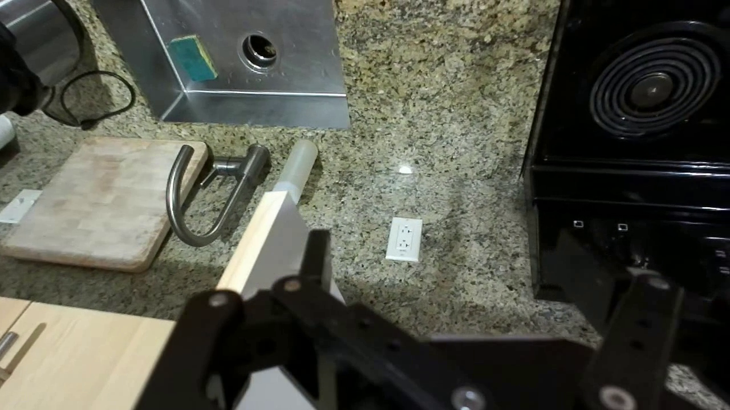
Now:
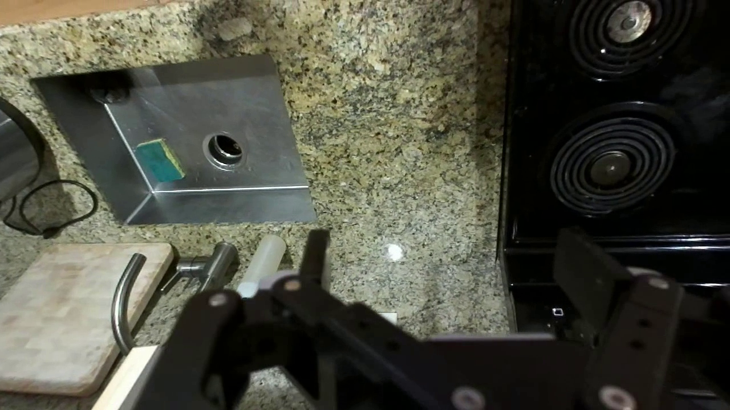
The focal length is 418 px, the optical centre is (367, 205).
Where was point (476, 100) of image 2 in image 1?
[528, 11]
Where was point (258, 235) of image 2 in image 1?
[291, 139]
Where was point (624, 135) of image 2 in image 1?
[673, 56]
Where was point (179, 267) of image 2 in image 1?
[215, 165]
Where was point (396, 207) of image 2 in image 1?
[430, 119]
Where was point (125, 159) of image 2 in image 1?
[158, 54]
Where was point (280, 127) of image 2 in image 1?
[317, 29]
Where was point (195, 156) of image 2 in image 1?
[229, 56]
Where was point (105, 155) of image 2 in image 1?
[141, 49]
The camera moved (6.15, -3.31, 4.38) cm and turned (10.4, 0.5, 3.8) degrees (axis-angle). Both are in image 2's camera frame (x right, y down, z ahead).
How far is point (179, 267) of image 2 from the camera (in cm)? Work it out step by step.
Same point in image 1: (215, 165)
Lens distortion: small
Corrected for the turn = (215, 165) rotated by (-10.4, -0.5, -3.8) degrees = (211, 251)
Disparity in x = 211 − 179 = 32 px
Pixels from centre = 211 − 367 = -156 px
Depth = (focal length × move right − pixels from centre × move ahead) ÷ disparity = (418 × 6.15 − (-156) × 4.38) ÷ 32 = (2570.7 − (-683.28)) ÷ 32 = 3253.98 ÷ 32 = 101.7 cm
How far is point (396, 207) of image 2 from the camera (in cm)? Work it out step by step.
Same point in image 1: (430, 119)
Lens distortion: small
Corrected for the turn = (430, 119) rotated by (-10.4, -0.5, -3.8) degrees = (422, 192)
Disparity in x = 422 − 396 = 26 px
Pixels from centre = 422 − 367 = 55 px
Depth = (focal length × move right − pixels from centre × move ahead) ÷ disparity = (418 × 6.15 − 55 × 4.38) ÷ 26 = (2570.7 − 240.9) ÷ 26 = 2329.8 ÷ 26 = 89.6 cm
